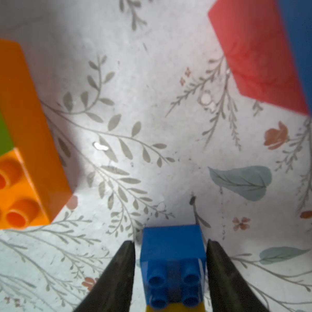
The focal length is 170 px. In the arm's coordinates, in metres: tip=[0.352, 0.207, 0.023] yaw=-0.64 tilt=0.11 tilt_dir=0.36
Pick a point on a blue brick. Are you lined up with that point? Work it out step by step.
Blue brick: at (173, 248)
Going straight down, the gripper lands at: (172, 252)
Offset right in the picture ≈ 0.000 m
Offset up in the picture ≈ 0.011 m
Picture right, in the arm's axes = (cos(yaw), sin(yaw)) = (cos(-0.64), sin(-0.64)) = (0.802, -0.597)
Picture up, in the arm's axes = (-sin(yaw), cos(yaw)) = (0.597, 0.802)
Move = offset right × picture right + offset up × picture up = 0.000 × (0.802, -0.597) + 0.011 × (0.597, 0.802) = (0.007, 0.009) m
Target = tip + move = (0.352, 0.207) + (0.007, 0.009) = (0.359, 0.216) m
Length of the move = √(0.007² + 0.009²) = 0.011 m
Lined up (within 0.02 m)? 0.011 < 0.02, so yes
